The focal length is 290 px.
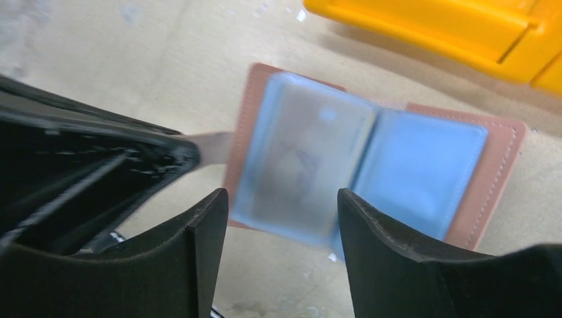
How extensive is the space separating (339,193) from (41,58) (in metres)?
0.32

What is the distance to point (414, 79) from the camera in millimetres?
174

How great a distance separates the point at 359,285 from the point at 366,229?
2.4 cm

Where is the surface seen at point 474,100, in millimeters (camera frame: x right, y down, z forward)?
(110, -33, 164)

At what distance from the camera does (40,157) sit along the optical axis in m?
0.10

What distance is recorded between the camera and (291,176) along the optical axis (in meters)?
0.17

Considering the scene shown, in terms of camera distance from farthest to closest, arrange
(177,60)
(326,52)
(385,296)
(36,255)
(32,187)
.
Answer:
(177,60) → (326,52) → (32,187) → (385,296) → (36,255)

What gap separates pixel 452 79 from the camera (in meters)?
0.17

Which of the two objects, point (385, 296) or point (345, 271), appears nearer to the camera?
point (385, 296)

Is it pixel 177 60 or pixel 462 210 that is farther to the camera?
pixel 177 60

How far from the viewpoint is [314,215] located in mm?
173

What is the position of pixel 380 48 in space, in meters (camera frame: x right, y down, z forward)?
(0.061, -0.068, 0.180)

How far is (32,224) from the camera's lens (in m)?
0.10

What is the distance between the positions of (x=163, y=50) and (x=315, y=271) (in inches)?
8.14

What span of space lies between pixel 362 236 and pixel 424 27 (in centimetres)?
10.6

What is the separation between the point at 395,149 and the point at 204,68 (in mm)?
152

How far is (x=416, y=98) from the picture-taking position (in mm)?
175

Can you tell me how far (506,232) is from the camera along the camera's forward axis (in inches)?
6.42

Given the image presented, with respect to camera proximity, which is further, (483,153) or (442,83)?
(442,83)

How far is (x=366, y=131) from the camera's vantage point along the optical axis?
16.5 cm

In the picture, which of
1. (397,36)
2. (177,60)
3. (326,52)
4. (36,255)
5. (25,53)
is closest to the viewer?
(36,255)

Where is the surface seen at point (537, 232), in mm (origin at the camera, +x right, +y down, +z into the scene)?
(143, 41, 158)

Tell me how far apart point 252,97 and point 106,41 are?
7.07 inches
